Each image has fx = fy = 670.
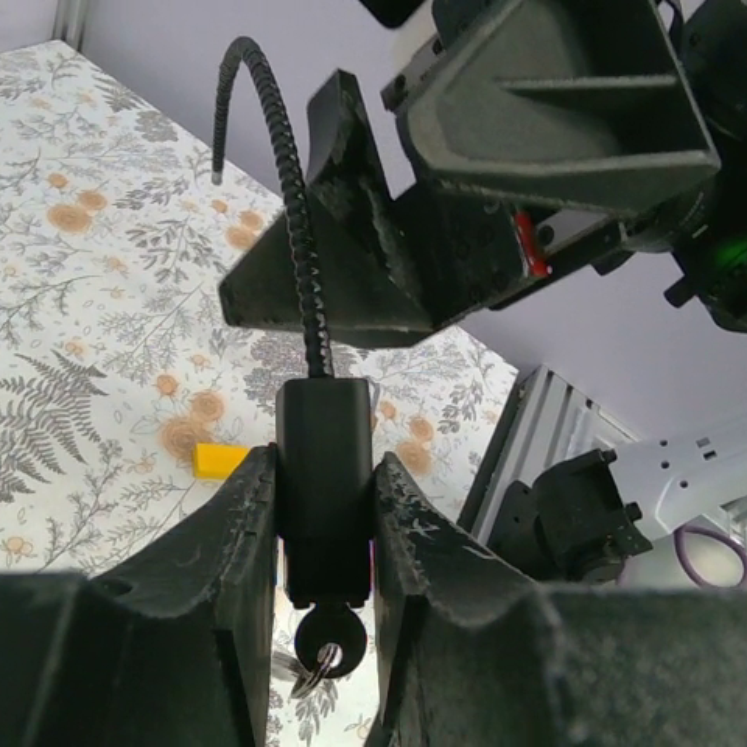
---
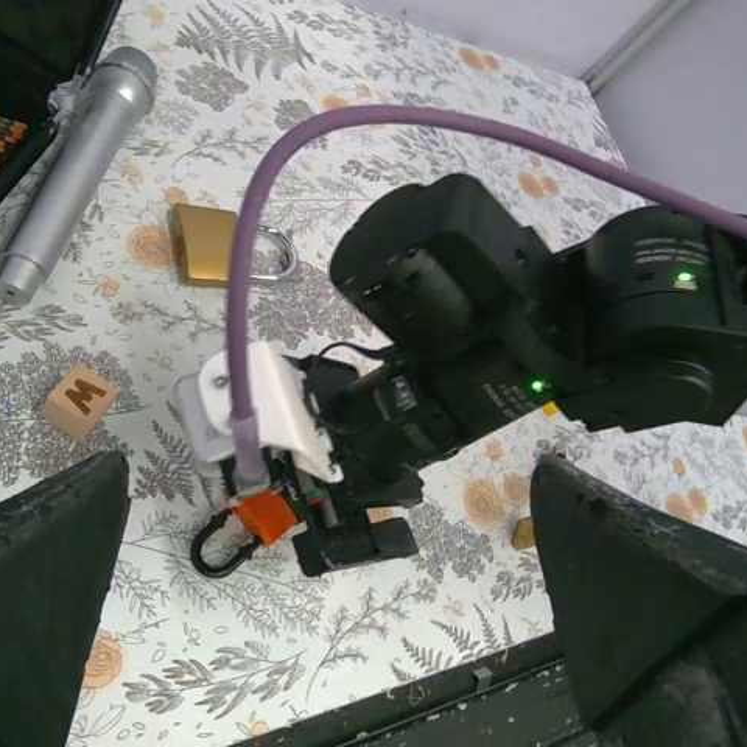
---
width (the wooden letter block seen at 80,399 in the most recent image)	1.2 inches
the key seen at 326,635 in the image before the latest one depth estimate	4.7 inches
